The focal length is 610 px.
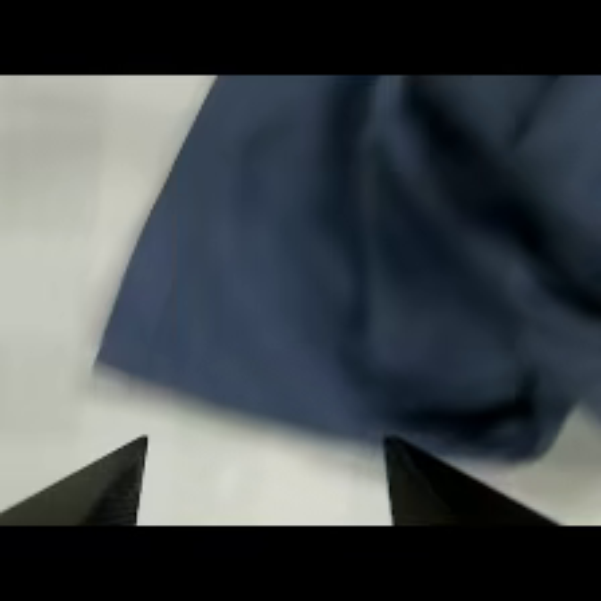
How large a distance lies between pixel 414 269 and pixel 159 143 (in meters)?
0.128

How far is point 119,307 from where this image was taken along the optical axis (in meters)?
0.283

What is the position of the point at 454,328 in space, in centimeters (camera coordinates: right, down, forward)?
(8.9, -0.2, 28.3)

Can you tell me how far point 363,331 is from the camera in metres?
0.284

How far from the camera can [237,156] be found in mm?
277

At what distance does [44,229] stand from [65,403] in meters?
0.081

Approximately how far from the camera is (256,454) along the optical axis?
0.293 metres

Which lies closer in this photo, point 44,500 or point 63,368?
point 44,500

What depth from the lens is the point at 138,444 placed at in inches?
7.36

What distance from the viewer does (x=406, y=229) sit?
274 millimetres

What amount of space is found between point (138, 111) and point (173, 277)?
76 millimetres

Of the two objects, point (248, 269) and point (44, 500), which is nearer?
point (44, 500)

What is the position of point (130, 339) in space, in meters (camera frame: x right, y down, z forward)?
(-0.061, 0.003, 0.285)

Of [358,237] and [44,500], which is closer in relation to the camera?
[44,500]

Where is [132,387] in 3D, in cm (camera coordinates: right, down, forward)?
(-6.0, 2.5, 28.7)

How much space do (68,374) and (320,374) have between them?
118 millimetres

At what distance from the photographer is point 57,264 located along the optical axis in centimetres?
28.0

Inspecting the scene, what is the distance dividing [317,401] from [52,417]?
0.125 meters

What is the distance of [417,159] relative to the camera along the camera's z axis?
0.265 m

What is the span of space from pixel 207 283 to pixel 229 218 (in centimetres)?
3.1

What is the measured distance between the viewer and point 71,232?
27.8 centimetres
